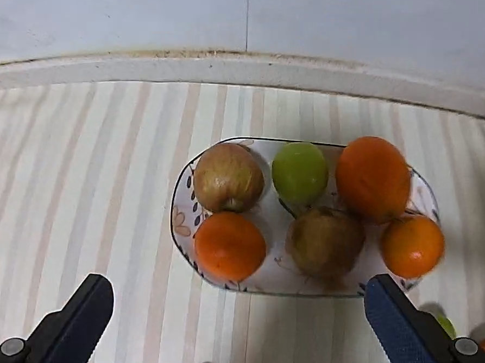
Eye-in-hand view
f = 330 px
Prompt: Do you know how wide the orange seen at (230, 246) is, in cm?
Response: 5.8 cm

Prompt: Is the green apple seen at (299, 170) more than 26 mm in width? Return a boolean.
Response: true

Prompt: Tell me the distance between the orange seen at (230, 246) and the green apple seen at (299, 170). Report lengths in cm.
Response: 9.4 cm

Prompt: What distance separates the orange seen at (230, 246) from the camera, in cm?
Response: 26.0 cm

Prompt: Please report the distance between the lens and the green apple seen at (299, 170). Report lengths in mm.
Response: 297 mm

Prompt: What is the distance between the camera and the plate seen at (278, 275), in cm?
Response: 29.8 cm

